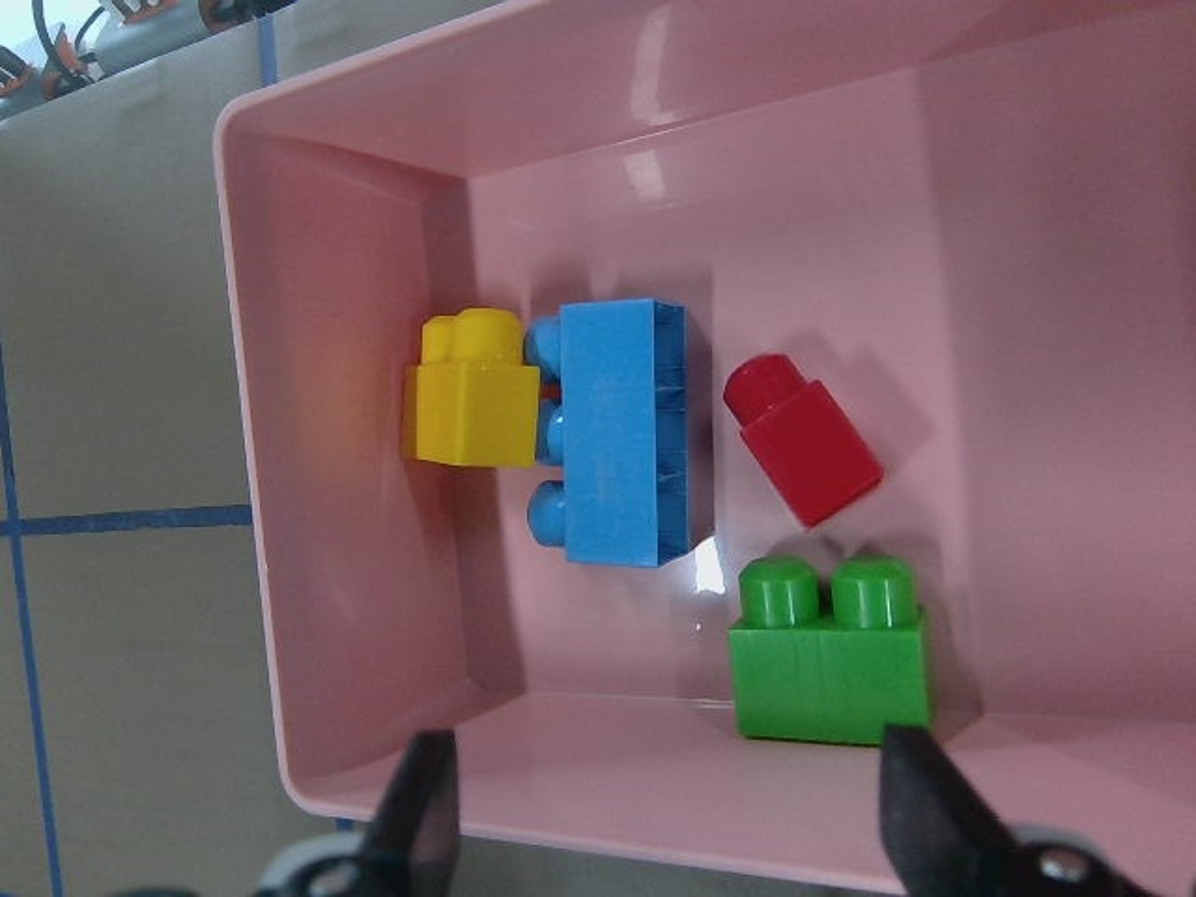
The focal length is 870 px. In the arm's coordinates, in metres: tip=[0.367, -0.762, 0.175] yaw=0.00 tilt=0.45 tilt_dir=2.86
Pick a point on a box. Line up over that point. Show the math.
Box: at (920, 197)
Where the gripper would land: (820, 623)
Offset right in the picture ≈ 0.033 m
Offset up in the picture ≈ 0.142 m
Picture right, in the arm's axes = (cos(yaw), sin(yaw)) = (cos(0.00), sin(0.00)) = (1.000, 0.000)
Picture up, in the arm's axes = (-sin(yaw), cos(yaw)) = (0.000, 1.000)
Move = offset right × picture right + offset up × picture up = 0.033 × (1.000, 0.000) + 0.142 × (0.000, 1.000) = (0.033, 0.142) m
New position = tip + move = (0.367, -0.762) + (0.033, 0.142) = (0.400, -0.620) m
Distance to move = √(0.033² + 0.142²) = 0.146 m
Lined up before moving (within 0.02 m)? 0.146 ≥ 0.02, so no
